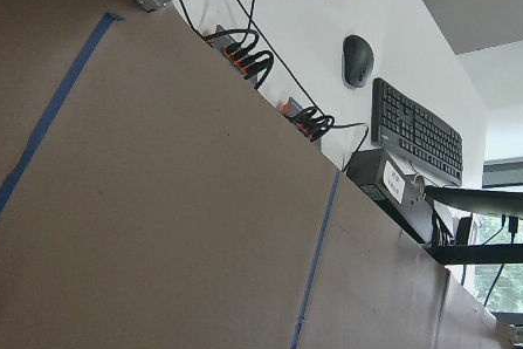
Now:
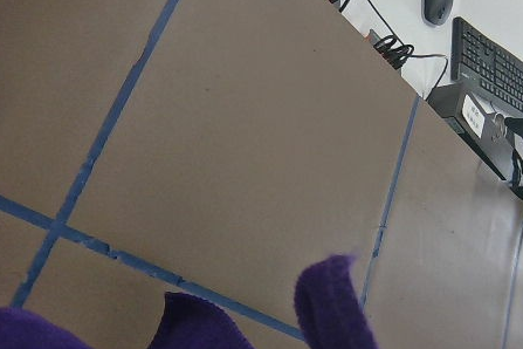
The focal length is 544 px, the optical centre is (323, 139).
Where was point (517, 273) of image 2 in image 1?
[438, 342]
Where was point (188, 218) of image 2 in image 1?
[75, 347]
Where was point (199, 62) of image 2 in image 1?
[92, 162]
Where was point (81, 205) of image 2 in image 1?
out of view
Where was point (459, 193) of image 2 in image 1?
[380, 268]
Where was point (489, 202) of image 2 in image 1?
[410, 273]
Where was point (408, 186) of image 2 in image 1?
[328, 269]
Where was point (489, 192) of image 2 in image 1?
[410, 263]
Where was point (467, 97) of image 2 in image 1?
[387, 163]
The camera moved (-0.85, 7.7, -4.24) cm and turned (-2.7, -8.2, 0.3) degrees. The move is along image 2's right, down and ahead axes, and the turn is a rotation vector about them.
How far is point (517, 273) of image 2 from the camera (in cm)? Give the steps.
Same point in image 1: (438, 342)
Lens distortion: small
Corrected for the turn = (438, 342) rotated by (2.7, 8.2, -0.3) degrees = (521, 320)
Disparity in y = 320 - 273 = 47 px
Pixels from centre = 320 - 139 = 181 px
Depth = (focal length * move down - pixels from centre * move ahead) / disparity = (544 * 7.7 - 181 * (-4.24)) / 47 = (4188.8 - (-767.44)) / 47 = 4956.24 / 47 = 105.5 cm
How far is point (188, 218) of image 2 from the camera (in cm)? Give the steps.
Same point in image 1: (75, 347)
Lens distortion: small
Corrected for the turn = (75, 347) rotated by (2.7, 8.2, -0.3) degrees = (168, 309)
Disparity in y = 309 - 218 = 91 px
Pixels from centre = 309 - 139 = 170 px
Depth = (focal length * move down - pixels from centre * move ahead) / disparity = (544 * 7.7 - 170 * (-4.24)) / 91 = (4188.8 - (-720.8)) / 91 = 4909.6 / 91 = 54.0 cm
